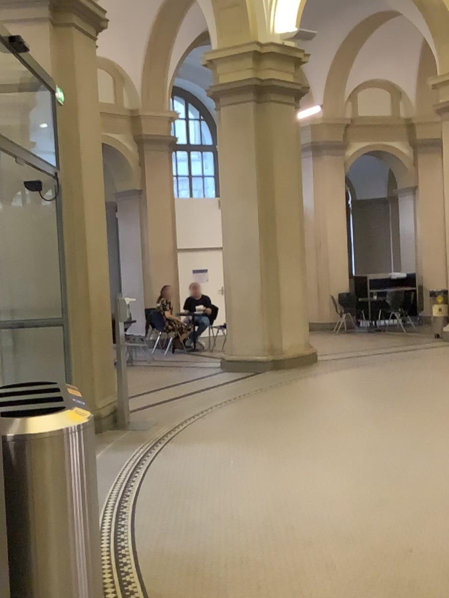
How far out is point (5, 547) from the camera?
2210 mm

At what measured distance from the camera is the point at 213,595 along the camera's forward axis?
12.0 ft

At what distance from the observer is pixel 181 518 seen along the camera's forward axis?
185 inches

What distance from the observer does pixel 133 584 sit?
12.4 ft

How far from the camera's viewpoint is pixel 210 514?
4754 mm

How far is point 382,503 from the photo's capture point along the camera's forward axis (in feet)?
15.8
